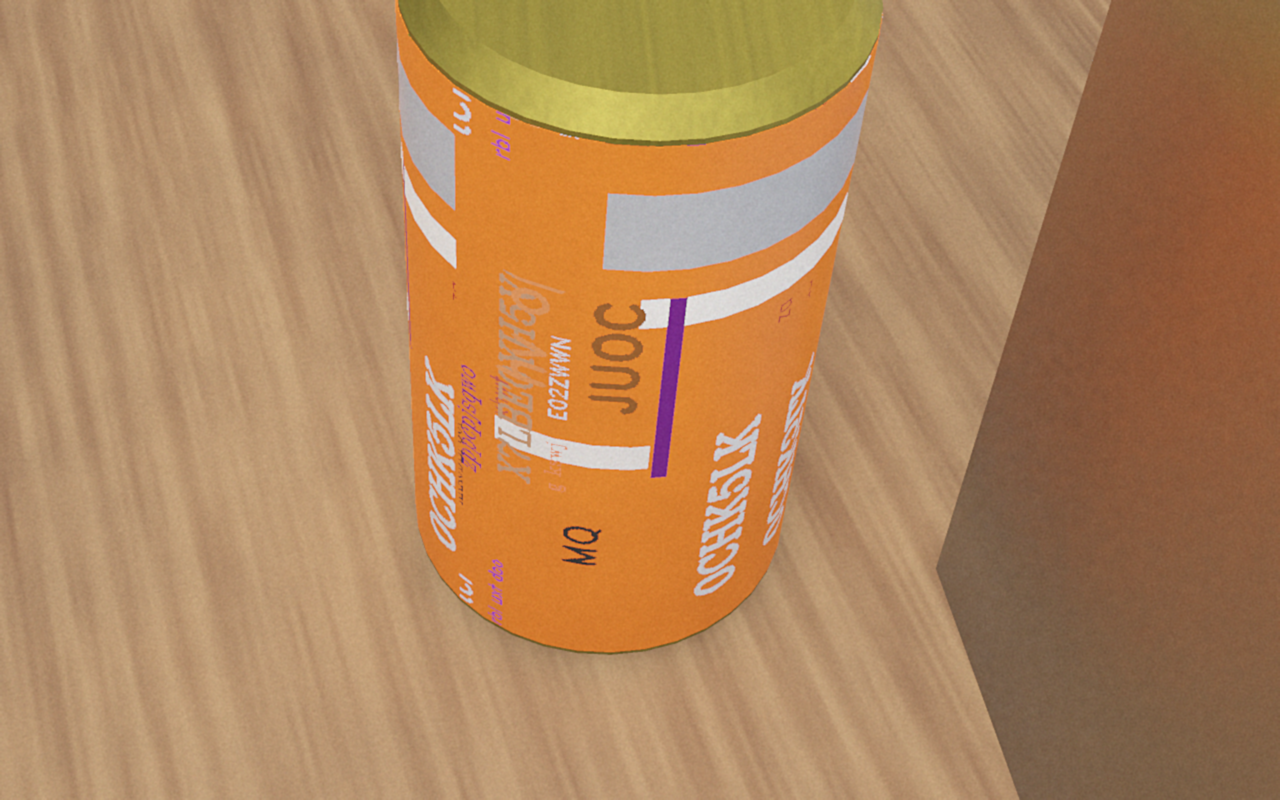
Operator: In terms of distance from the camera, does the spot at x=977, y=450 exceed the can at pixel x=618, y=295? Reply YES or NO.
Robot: YES
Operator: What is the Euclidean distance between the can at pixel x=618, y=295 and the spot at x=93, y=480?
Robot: 13.3 centimeters
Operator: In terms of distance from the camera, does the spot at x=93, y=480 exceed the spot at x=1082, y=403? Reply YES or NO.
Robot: YES
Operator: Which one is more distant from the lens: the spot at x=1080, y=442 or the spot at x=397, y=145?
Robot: The spot at x=397, y=145
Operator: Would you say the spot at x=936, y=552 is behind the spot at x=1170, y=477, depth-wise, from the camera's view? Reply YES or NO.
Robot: YES
